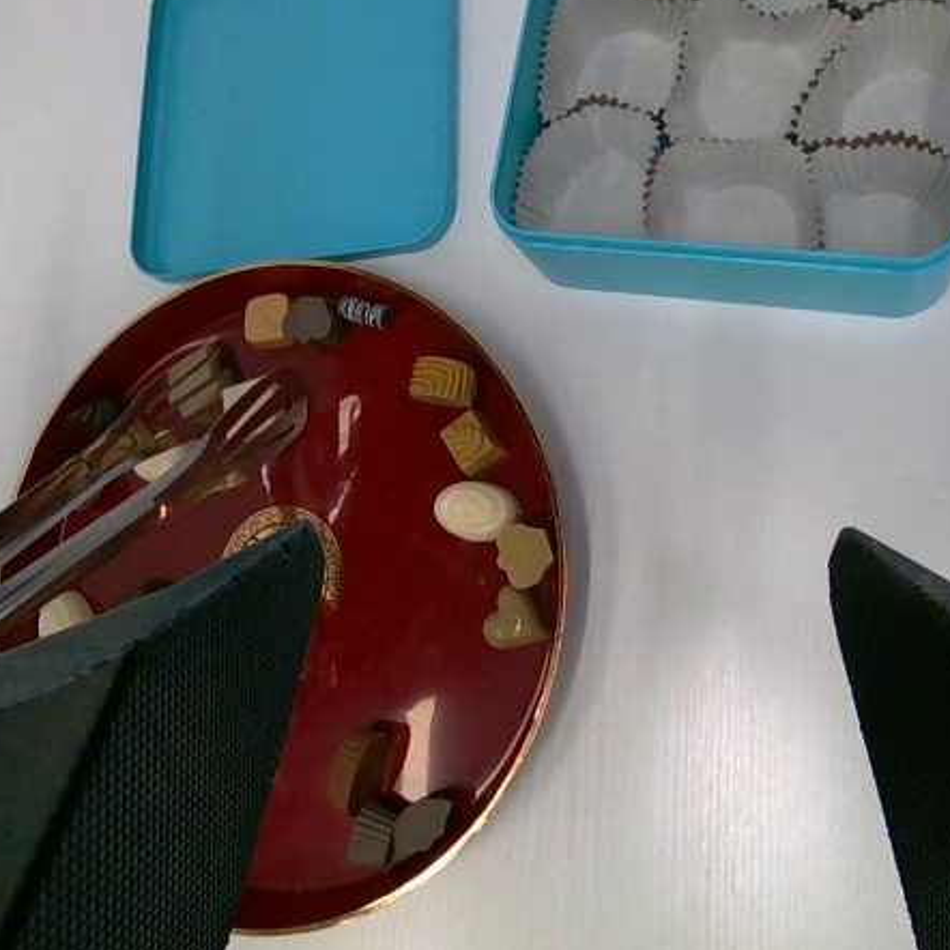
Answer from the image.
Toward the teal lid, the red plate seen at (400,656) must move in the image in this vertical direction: up.
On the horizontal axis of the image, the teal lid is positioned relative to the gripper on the left.
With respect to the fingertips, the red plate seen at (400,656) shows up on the left side of the frame.
